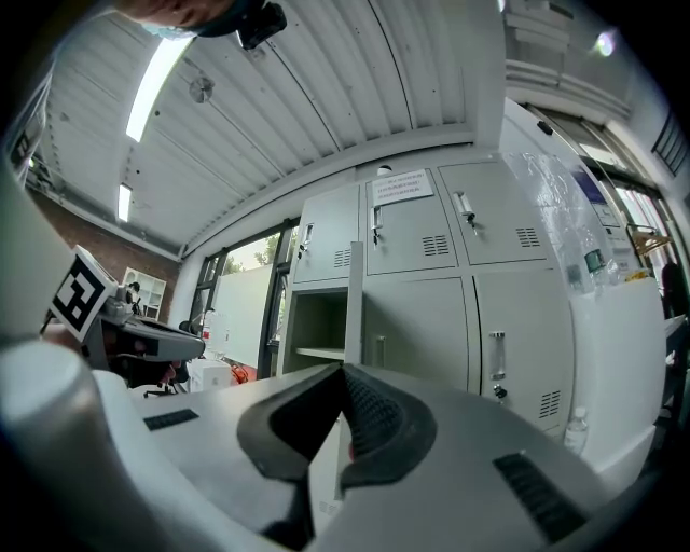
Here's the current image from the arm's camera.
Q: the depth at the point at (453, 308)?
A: 35.1 cm
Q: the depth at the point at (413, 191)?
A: 51.0 cm
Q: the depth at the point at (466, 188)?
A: 42.9 cm
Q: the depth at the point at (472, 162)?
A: 44.3 cm
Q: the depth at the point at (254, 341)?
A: 165.2 cm
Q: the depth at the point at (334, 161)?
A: 136.3 cm
